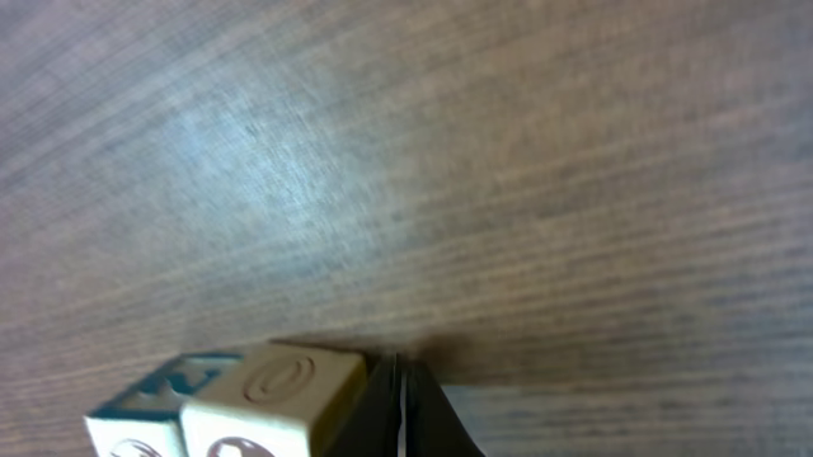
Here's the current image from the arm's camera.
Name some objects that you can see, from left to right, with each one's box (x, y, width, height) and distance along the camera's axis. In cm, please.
- white letter block: [85, 353, 156, 104], 9.2 cm
- white letter block: [182, 344, 184, 113], 8.5 cm

